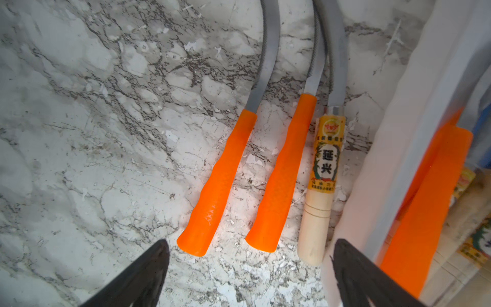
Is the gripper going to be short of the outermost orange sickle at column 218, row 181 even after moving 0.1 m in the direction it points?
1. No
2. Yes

1

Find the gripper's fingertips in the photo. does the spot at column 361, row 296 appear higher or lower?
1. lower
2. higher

1

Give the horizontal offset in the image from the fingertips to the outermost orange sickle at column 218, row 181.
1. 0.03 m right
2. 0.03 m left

2

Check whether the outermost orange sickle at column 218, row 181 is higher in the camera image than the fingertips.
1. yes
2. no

1

